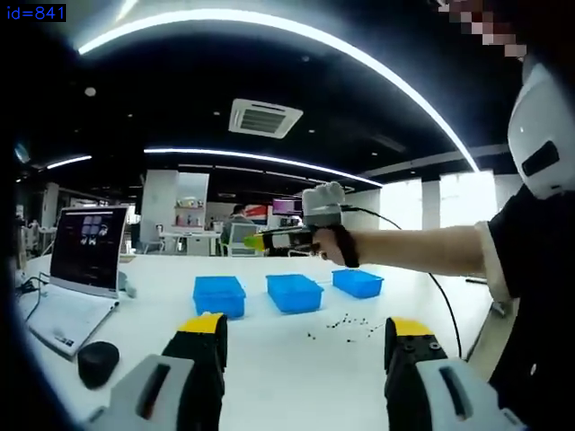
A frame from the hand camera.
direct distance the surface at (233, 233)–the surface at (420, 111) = 3.25 m
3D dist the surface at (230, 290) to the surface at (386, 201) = 5.04 m
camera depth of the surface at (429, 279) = 0.72 m
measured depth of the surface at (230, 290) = 0.50 m
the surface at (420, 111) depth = 1.82 m
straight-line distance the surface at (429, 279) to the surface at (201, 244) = 3.19 m
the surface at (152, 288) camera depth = 0.43 m
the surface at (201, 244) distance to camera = 2.93 m
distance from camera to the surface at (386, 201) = 4.73 m
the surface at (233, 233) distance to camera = 2.67 m
